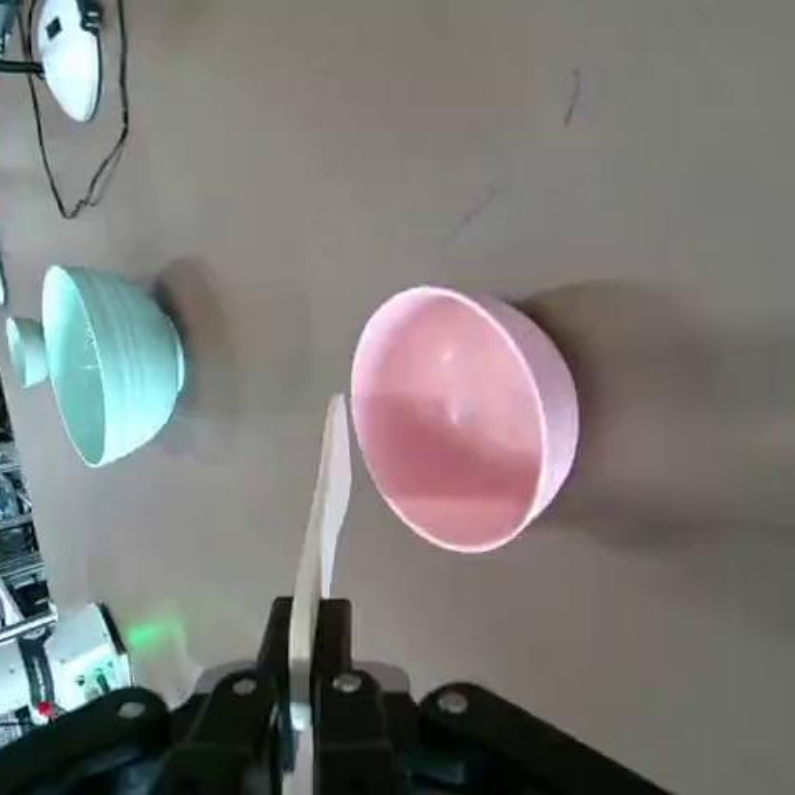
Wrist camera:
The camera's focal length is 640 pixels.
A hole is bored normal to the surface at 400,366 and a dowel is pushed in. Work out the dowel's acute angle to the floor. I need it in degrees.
26
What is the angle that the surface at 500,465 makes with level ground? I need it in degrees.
35
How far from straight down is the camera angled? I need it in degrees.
51
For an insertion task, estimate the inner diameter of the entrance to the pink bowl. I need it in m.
0.11
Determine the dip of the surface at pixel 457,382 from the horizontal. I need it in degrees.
10
